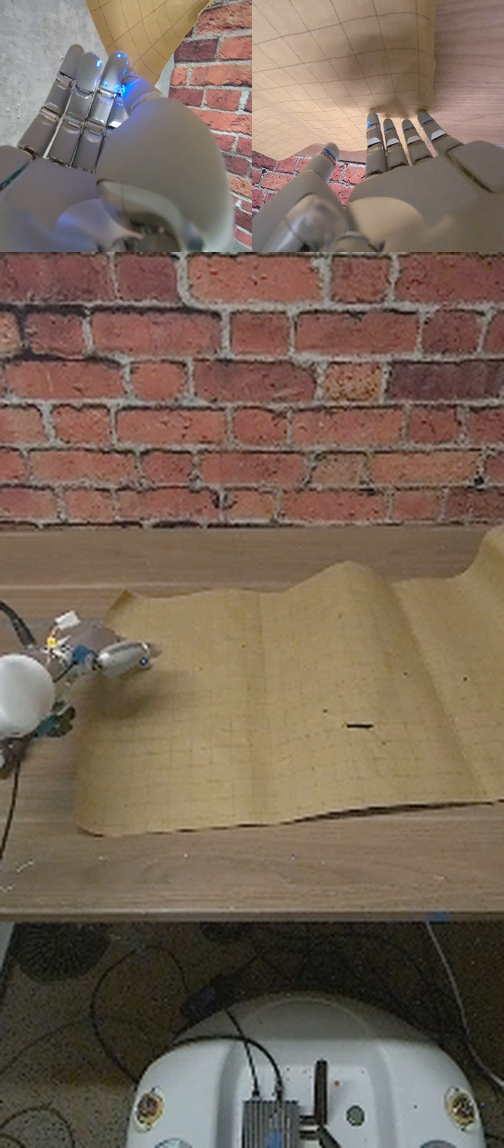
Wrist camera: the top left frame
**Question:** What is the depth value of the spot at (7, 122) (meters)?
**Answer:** It's roughly 0.261 m from the lens.

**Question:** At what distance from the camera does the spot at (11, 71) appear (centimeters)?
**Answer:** It's 25.5 cm away.

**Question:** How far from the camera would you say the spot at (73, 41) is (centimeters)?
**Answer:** Depth: 35.3 cm.

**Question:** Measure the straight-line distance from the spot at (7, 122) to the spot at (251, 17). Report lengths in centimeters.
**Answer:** Straight line: 62.0 cm.

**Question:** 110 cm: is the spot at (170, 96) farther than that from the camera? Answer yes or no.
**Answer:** no

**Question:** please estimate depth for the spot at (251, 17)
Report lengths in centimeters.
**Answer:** Somewhere near 46.9 cm.

